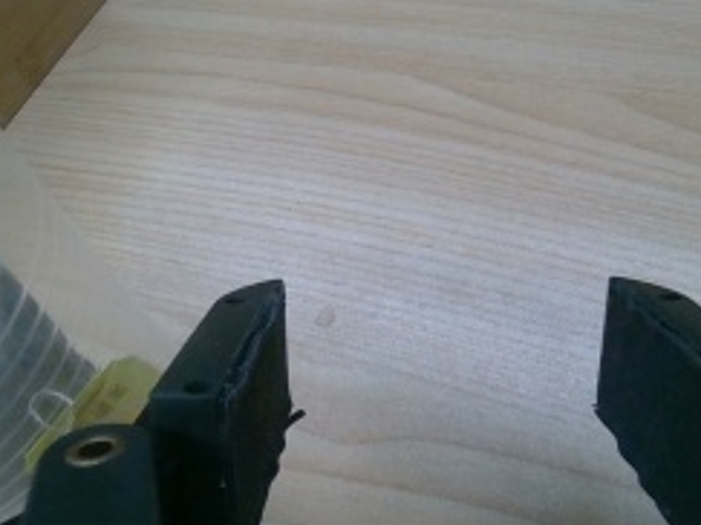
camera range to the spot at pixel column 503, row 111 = 18.2 cm.
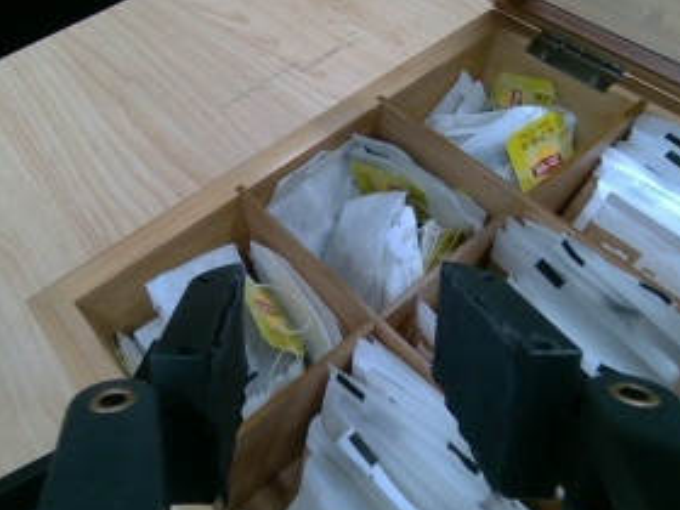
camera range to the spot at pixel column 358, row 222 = 19.3 cm.
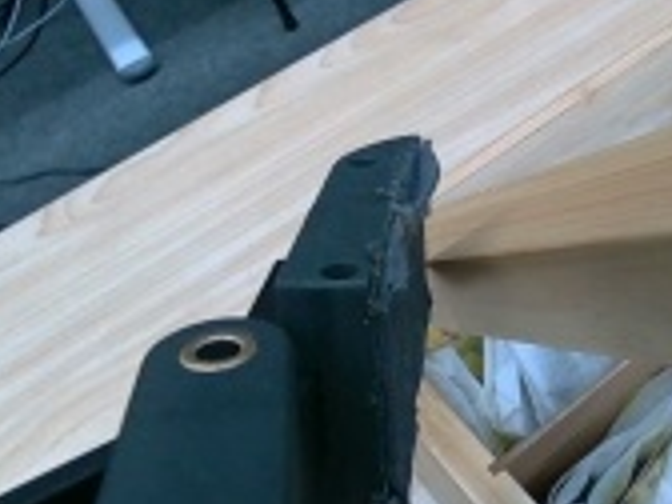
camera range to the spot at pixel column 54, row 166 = 163.7 cm.
